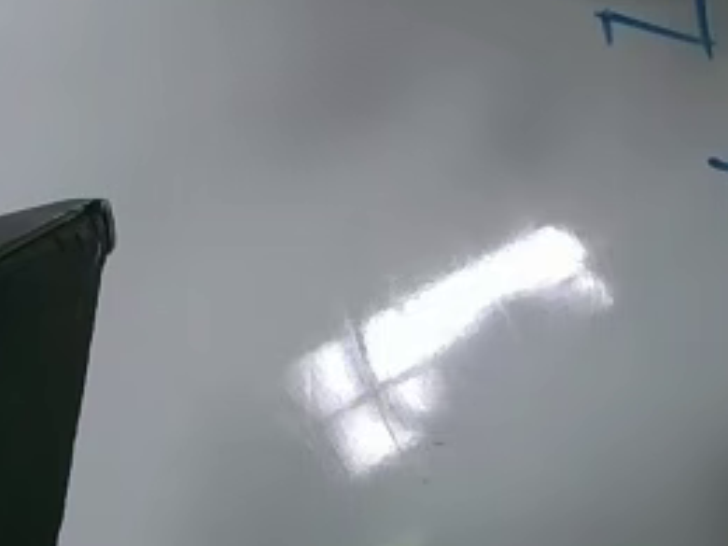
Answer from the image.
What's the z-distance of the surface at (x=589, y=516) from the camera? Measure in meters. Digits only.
0.177
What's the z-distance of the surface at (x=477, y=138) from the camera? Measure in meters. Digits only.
0.202
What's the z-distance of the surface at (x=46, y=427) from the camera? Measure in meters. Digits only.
0.088
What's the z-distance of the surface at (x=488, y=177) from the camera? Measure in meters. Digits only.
0.199
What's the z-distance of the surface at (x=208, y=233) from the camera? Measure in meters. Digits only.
0.187
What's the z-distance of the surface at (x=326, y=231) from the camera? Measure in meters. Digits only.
0.190
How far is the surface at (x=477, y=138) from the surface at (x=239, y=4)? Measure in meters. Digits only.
0.052
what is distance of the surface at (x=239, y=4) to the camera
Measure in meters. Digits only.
0.207
